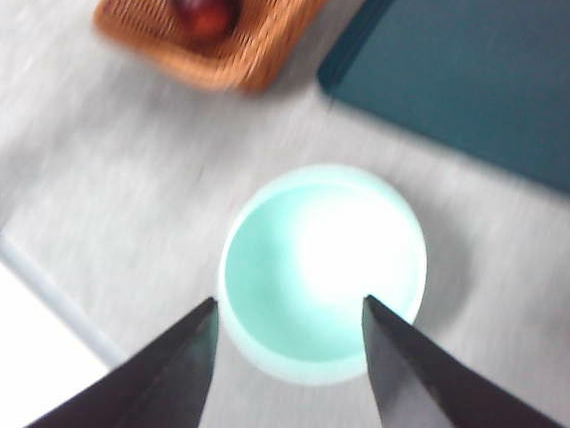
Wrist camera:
(1) what is distance of point (86, 195) to the camera
Don't use digits.
Solution: four hundred eleven millimetres
(2) Is point (132, 178) less than 200 millimetres away from where the picture was taken? True or false?
Solution: false
(3) Tell me the distance from the camera to point (101, 276). Don't use digits.
Solution: three hundred seventy-three millimetres
(4) which is deeper point (291, 211) or point (65, 31)
Solution: point (65, 31)
(5) How far is point (287, 121) from me, looking through this camera? Don't use digits.
Solution: three hundred sixty-two millimetres
(6) How far is point (411, 417) to point (101, 276)? Don't use digits.
Solution: three hundred thirty-five millimetres
(7) please estimate depth for point (411, 417)
Don't use digits.
Solution: eighty-seven millimetres
